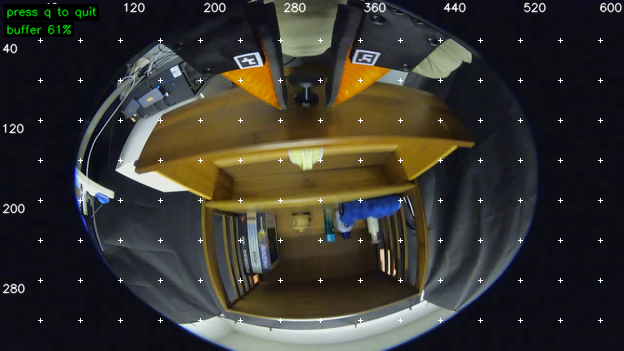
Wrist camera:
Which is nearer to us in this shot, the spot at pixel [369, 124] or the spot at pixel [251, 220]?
For the spot at pixel [369, 124] versus the spot at pixel [251, 220], closer to the camera is the spot at pixel [369, 124].
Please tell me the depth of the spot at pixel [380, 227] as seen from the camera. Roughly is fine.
The photo places the spot at pixel [380, 227] at a depth of 511 mm.
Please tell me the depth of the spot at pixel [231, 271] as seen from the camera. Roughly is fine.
In this image, the depth of the spot at pixel [231, 271] is roughly 327 mm.
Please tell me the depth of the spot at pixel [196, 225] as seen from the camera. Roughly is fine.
The photo places the spot at pixel [196, 225] at a depth of 874 mm.
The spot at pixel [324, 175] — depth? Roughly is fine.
The camera is separated from the spot at pixel [324, 175] by 451 mm.
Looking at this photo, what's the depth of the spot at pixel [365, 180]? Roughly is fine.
The spot at pixel [365, 180] has a depth from the camera of 439 mm.
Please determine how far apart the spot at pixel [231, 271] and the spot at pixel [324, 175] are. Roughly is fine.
The 3D distance between the spot at pixel [231, 271] and the spot at pixel [324, 175] comes to 431 mm.
